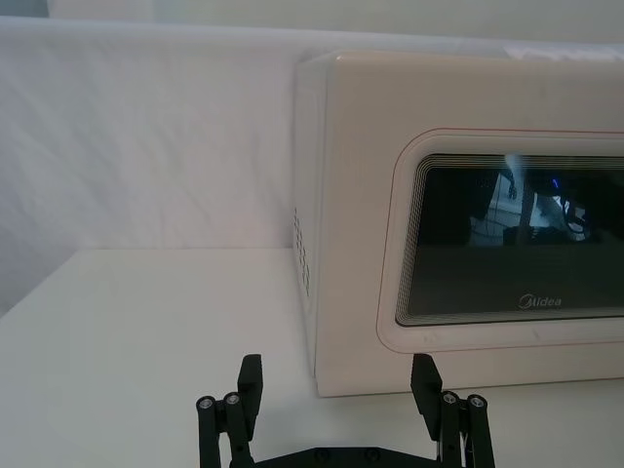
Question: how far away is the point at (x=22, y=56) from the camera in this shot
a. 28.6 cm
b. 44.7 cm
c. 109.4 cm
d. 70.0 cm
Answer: b

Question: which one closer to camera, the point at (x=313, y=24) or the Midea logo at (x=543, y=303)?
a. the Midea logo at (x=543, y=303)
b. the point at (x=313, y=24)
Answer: a

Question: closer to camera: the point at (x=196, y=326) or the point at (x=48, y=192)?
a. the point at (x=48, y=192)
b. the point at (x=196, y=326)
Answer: b

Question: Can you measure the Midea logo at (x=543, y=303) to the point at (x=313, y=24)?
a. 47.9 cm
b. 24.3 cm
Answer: a

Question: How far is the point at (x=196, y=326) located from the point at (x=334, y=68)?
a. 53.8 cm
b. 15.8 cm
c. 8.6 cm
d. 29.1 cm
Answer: d

